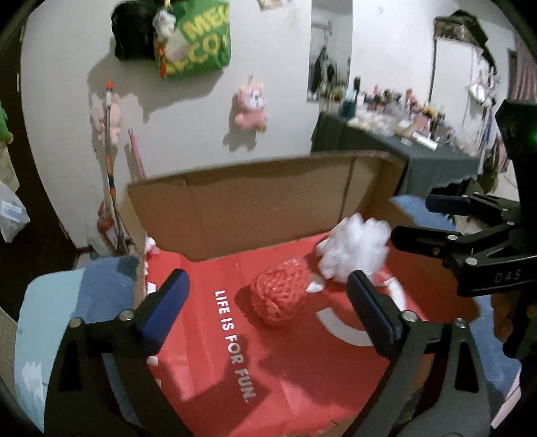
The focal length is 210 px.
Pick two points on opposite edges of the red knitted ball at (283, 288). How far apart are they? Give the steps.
Real size ≈ 5.1 cm
Endpoints: (265, 270), (299, 305)
Apparent size = √((299 − 265)² + (305 − 270)²) = 49 px
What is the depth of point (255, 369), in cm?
16.9
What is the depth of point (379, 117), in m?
0.809
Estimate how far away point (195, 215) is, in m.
0.233
